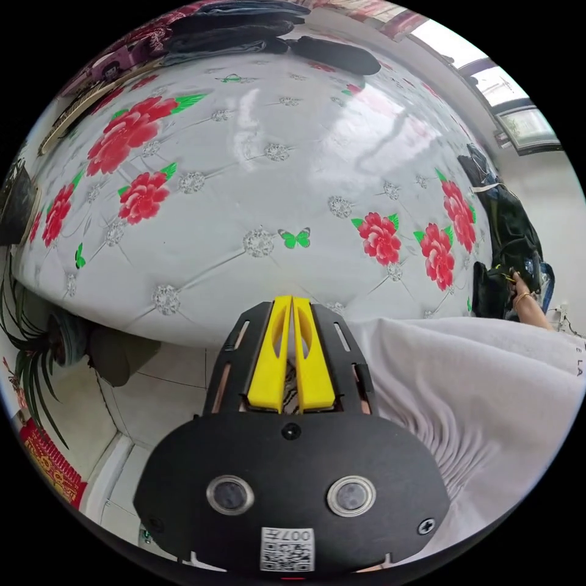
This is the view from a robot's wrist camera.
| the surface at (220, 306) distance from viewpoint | 17 cm |
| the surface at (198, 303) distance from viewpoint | 17 cm |
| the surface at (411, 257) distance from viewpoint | 25 cm |
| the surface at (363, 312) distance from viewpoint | 21 cm |
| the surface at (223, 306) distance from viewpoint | 18 cm |
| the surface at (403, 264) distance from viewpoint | 25 cm |
